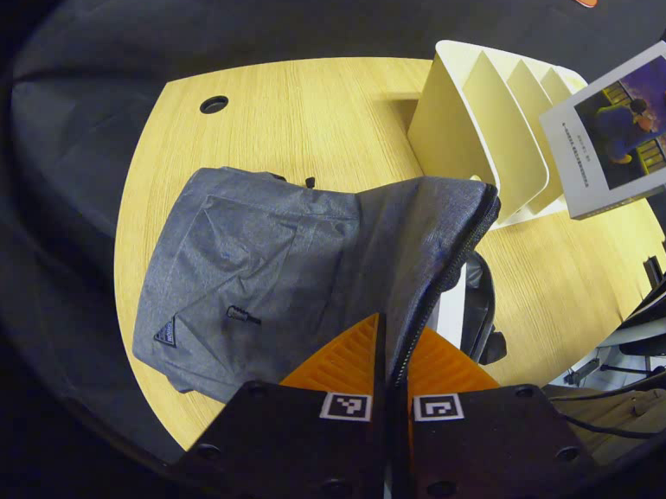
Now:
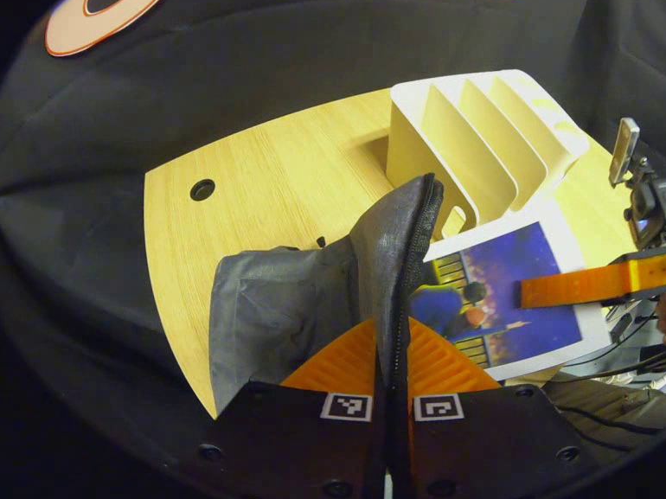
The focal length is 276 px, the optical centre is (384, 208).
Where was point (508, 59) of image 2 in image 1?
[567, 64]
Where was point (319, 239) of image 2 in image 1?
[312, 178]
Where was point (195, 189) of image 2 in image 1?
[207, 103]
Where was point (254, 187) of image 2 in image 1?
[265, 113]
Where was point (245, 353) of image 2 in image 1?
[181, 280]
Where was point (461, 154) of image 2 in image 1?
[494, 127]
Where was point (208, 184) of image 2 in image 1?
[222, 101]
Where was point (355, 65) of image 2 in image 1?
[410, 26]
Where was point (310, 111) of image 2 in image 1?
[351, 59]
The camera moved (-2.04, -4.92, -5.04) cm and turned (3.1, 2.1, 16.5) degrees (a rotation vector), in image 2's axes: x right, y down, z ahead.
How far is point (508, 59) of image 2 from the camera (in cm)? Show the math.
Match in image 1: (567, 64)
Lens distortion: too large to triangulate
Depth by eye: about 62.6 cm
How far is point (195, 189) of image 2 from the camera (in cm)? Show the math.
Match in image 1: (207, 103)
Lens distortion: too large to triangulate
Depth by eye: about 43.4 cm
